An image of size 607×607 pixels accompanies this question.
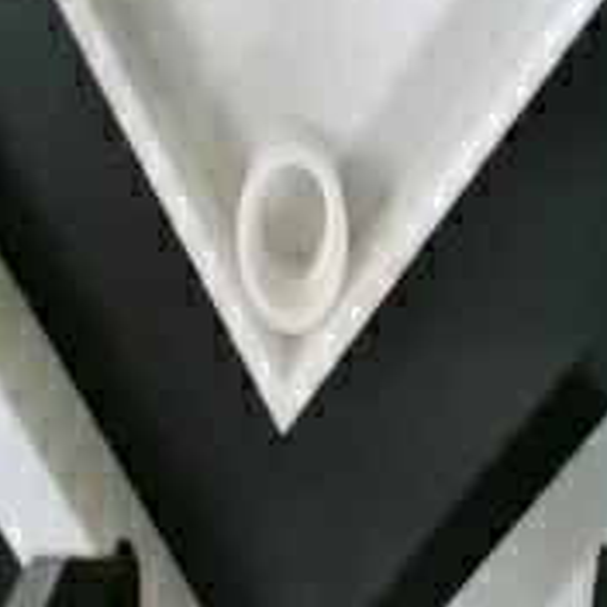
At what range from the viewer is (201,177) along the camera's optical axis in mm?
179

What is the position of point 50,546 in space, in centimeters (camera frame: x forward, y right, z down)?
(17.8, -8.1, 4.4)

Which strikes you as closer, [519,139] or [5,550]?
[519,139]

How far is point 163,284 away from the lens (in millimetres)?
190

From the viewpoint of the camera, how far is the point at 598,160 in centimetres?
18.1

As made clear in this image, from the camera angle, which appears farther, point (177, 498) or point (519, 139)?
point (177, 498)

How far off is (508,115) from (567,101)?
43 millimetres

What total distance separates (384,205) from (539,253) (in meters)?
0.056

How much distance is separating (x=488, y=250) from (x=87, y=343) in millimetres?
140

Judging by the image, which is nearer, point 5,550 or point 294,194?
point 294,194

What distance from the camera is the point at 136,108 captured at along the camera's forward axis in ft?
0.501

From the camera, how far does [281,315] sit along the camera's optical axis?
15.9cm

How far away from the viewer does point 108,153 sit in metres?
0.182

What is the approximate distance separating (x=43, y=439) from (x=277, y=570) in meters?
0.085

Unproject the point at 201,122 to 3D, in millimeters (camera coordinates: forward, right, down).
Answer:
(180, -33, -33)

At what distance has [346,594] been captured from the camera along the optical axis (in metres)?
0.210

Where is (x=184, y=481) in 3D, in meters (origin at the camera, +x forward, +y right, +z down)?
(0.202, -0.043, 0.037)

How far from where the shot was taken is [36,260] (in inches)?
7.42

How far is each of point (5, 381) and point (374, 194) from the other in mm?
120

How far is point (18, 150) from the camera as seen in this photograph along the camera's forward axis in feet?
0.599

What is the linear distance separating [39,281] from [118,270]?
2.7cm
